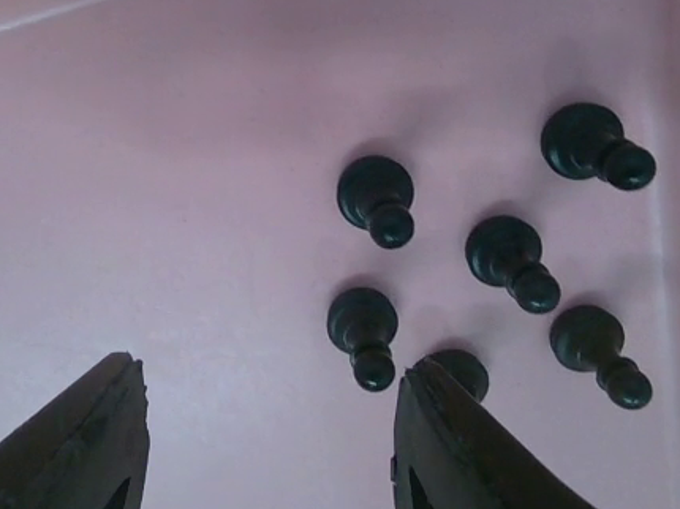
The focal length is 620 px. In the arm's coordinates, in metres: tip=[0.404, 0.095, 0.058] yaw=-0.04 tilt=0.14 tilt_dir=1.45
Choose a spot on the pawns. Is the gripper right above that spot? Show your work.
Pawns: at (364, 335)
Going straight down, the gripper lands at: (275, 269)
Offset right in the picture ≈ 0.018 m
Offset up in the picture ≈ -0.010 m
Picture right, in the arm's axes = (cos(yaw), sin(yaw)) = (cos(-0.04), sin(-0.04)) = (0.999, -0.040)
Picture up, in the arm's axes = (-sin(yaw), cos(yaw)) = (0.040, 0.999)
Move = offset right * picture right + offset up * picture up = 0.018 * (0.999, -0.040) + (-0.010) * (0.040, 0.999) = (0.018, -0.011) m
Target = tip + move = (0.404, 0.095) + (0.018, -0.011) = (0.422, 0.084) m
Distance to move = sqrt(0.018^2 + (-0.011)^2) = 0.021 m
Lined up (within 0.02 m)? 0.021 >= 0.02, so no
